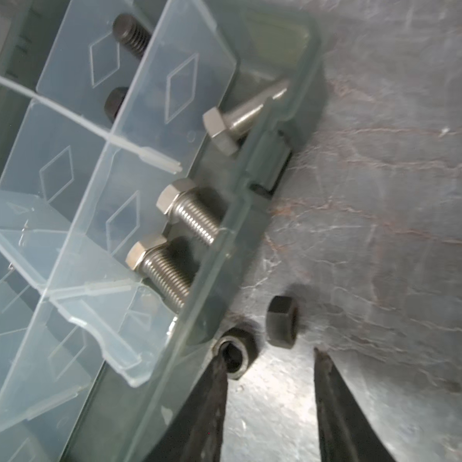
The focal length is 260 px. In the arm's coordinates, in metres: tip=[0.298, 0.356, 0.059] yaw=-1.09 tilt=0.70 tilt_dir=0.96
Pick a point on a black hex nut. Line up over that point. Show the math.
Black hex nut: pixel (281, 321)
Going straight down, the gripper lands at: (290, 344)
Offset right in the image ~ -0.003 m
Offset up in the image ~ 0.010 m
Image right, in the arm's axes = (cos(yaw), sin(yaw)) = (cos(-1.09), sin(-1.09)) = (0.462, -0.887)
Image up, in the arm's axes = (-sin(yaw), cos(yaw)) = (0.887, 0.462)
Move = offset right * image right + offset up * image up = -0.003 * (0.462, -0.887) + 0.010 * (0.887, 0.462) = (0.007, 0.007) m
Goal = tip + move = (0.298, 0.356) + (0.007, 0.007) = (0.305, 0.363) m
Length of the move = sqrt(0.007**2 + 0.007**2) = 0.010 m
Already lined up (within 0.02 m)? 0.010 < 0.02, so yes
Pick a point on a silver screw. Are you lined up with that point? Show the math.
Silver screw: pixel (178, 203)
Going straight down, the gripper lands at: (290, 344)
Offset right in the image ~ -0.059 m
Offset up in the image ~ 0.066 m
Image right, in the arm's axes = (cos(yaw), sin(yaw)) = (cos(-1.09), sin(-1.09)) = (0.462, -0.887)
Image up, in the arm's axes = (-sin(yaw), cos(yaw)) = (0.887, 0.462)
Move = offset right * image right + offset up * image up = -0.059 * (0.462, -0.887) + 0.066 * (0.887, 0.462) = (0.031, 0.083) m
Goal = tip + move = (0.298, 0.356) + (0.031, 0.083) = (0.329, 0.439) m
Length of the move = sqrt(0.031**2 + 0.083**2) = 0.089 m
Lined up (within 0.02 m)? 0.089 >= 0.02, so no
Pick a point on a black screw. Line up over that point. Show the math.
Black screw: pixel (132, 35)
Going straight down, the gripper lands at: (290, 344)
Offset right in the image ~ -0.078 m
Offset up in the image ~ 0.150 m
Image right, in the arm's axes = (cos(yaw), sin(yaw)) = (cos(-1.09), sin(-1.09)) = (0.462, -0.887)
Image up, in the arm's axes = (-sin(yaw), cos(yaw)) = (0.887, 0.462)
Move = offset right * image right + offset up * image up = -0.078 * (0.462, -0.887) + 0.150 * (0.887, 0.462) = (0.097, 0.138) m
Goal = tip + move = (0.298, 0.356) + (0.097, 0.138) = (0.395, 0.494) m
Length of the move = sqrt(0.097**2 + 0.138**2) = 0.169 m
Already lined up (within 0.02 m)? 0.169 >= 0.02, so no
